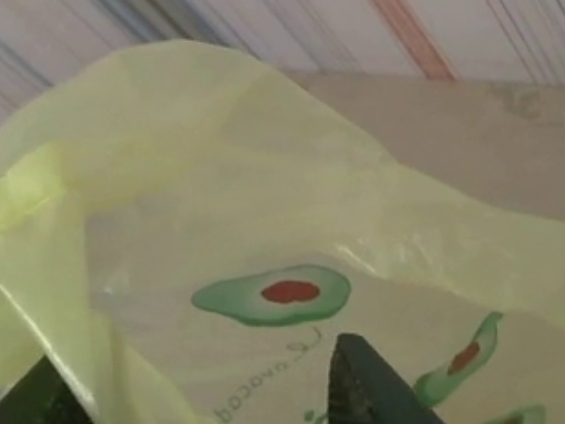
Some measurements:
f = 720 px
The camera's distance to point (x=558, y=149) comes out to 50.1 cm.
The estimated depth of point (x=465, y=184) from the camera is 53.2 cm.
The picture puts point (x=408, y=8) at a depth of 54.1 cm.
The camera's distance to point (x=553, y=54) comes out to 50.2 cm.
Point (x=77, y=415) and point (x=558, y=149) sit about 46.8 cm from each other.
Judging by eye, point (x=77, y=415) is 8.6 cm from the camera.
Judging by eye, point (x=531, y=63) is 52.2 cm from the camera.
